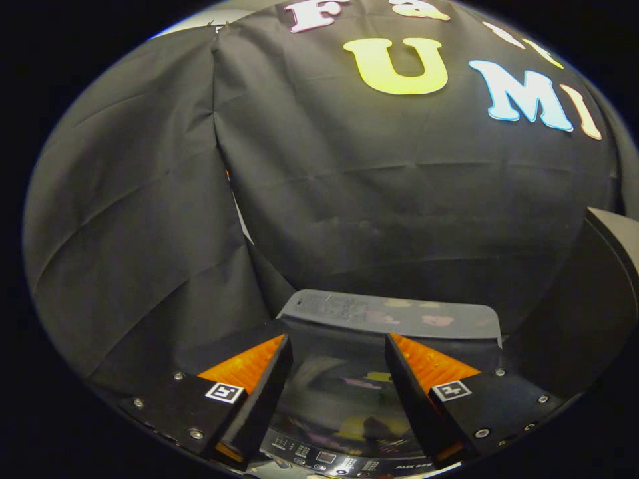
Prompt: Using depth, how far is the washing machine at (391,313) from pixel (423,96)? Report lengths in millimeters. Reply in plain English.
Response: Measured point to point, the washing machine at (391,313) and pixel (423,96) are 702 mm apart.

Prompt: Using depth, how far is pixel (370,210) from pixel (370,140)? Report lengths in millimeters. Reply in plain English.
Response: Measured point to point, pixel (370,210) and pixel (370,140) are 261 mm apart.

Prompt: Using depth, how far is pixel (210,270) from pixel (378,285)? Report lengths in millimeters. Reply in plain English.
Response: Measured point to point, pixel (210,270) and pixel (378,285) are 604 mm apart.

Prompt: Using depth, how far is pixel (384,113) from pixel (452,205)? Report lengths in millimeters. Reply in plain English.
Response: Measured point to point, pixel (384,113) and pixel (452,205) are 407 mm apart.

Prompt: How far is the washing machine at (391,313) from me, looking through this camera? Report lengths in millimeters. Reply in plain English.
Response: The washing machine at (391,313) is at a depth of 278 mm.

